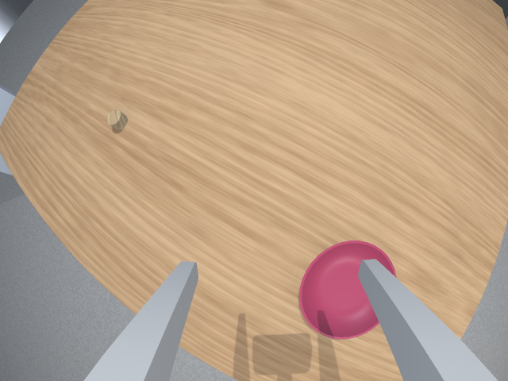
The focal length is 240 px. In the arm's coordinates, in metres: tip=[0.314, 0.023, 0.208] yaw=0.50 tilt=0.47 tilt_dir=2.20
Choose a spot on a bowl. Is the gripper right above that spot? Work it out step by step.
Bowl: pixel (340, 290)
Going straight down, the gripper lands at: (276, 244)
Offset right in the picture ≈ 0.080 m
Offset up in the picture ≈ -0.060 m
Picture right, in the arm's axes = (cos(yaw), sin(yaw)) = (cos(0.50), sin(0.50)) = (0.878, 0.479)
Picture up, in the arm's axes = (-sin(yaw), cos(yaw)) = (-0.479, 0.878)
Move = offset right × picture right + offset up × picture up = 0.080 × (0.878, 0.479) + (-0.060) × (-0.479, 0.878) = (0.099, -0.014) m
Goal = tip + move = (0.314, 0.023) + (0.099, -0.014) = (0.413, 0.009) m
Distance to move = √(0.099² + (-0.014)²) = 0.100 m
Lined up (within 0.02 m)? 0.100 ≥ 0.02, so no
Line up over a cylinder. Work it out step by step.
Cylinder: pixel (117, 119)
Going straight down, the gripper lands at: (276, 244)
Offset right in the picture ≈ -0.232 m
Offset up in the picture ≈ 0.170 m
Picture right, in the arm's axes = (cos(yaw), sin(yaw)) = (cos(0.50), sin(0.50)) = (0.878, 0.479)
Picture up, in the arm's axes = (-sin(yaw), cos(yaw)) = (-0.479, 0.878)
Move = offset right × picture right + offset up × picture up = -0.232 × (0.878, 0.479) + 0.170 × (-0.479, 0.878) = (-0.285, 0.038) m
Goal = tip + move = (0.314, 0.023) + (-0.285, 0.038) = (0.029, 0.061) m
Distance to move = √((-0.285)² + 0.038²) = 0.288 m
Lined up already (within 0.02 m)? 0.288 ≥ 0.02, so no
